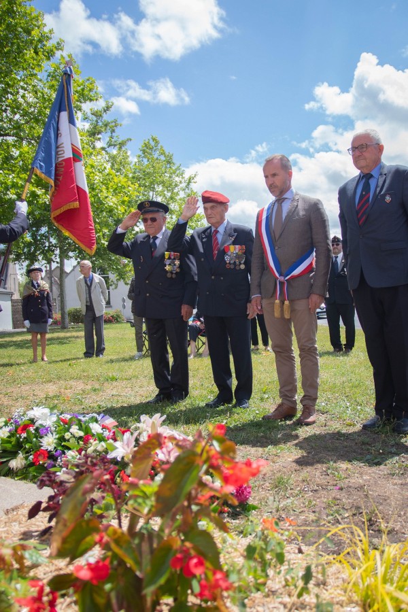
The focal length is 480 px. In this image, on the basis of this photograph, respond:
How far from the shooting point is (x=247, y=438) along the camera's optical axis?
3.90m

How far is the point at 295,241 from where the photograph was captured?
171 inches

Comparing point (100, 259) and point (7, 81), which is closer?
point (7, 81)

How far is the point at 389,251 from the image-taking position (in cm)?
381

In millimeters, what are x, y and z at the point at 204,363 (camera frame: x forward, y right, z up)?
(9094, 6, -1091)

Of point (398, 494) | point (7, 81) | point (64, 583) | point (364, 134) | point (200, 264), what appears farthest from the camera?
point (7, 81)

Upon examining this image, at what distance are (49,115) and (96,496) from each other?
515cm

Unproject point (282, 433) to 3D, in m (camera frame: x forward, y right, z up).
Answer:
(4.03, 0.66, -1.07)

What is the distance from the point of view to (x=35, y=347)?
10383 mm

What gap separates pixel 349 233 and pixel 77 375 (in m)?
5.44

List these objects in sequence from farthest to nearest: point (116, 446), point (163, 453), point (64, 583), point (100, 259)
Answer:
1. point (100, 259)
2. point (116, 446)
3. point (163, 453)
4. point (64, 583)

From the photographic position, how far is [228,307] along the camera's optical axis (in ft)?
16.6

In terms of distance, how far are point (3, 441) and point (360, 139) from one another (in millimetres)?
3562

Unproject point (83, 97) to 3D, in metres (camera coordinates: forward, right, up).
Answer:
(19.50, -4.91, 8.49)

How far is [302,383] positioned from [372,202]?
1.71 metres

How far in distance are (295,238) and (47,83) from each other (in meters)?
16.2

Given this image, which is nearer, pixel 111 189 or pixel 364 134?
pixel 364 134

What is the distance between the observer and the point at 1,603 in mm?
1362

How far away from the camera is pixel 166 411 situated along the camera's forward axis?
4.98 metres

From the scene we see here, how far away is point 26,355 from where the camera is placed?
39.7 ft

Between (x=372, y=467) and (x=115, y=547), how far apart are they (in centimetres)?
243

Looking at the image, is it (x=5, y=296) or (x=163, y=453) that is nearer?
(x=163, y=453)

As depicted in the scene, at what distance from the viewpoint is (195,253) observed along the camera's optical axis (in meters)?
5.34
